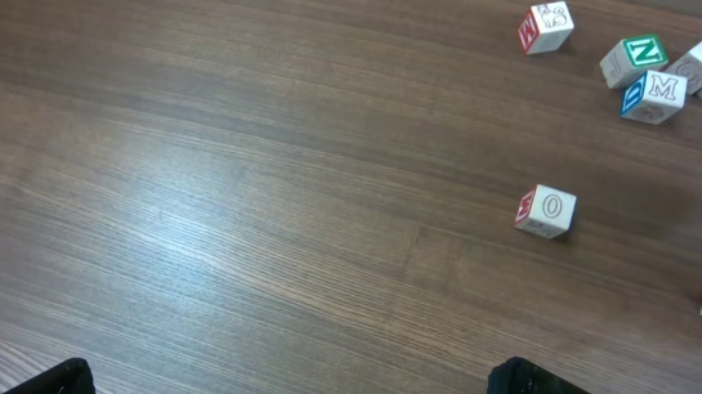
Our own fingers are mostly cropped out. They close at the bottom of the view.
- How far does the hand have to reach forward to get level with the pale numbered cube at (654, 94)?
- 11.8in more.
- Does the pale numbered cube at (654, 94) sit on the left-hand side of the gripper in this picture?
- no
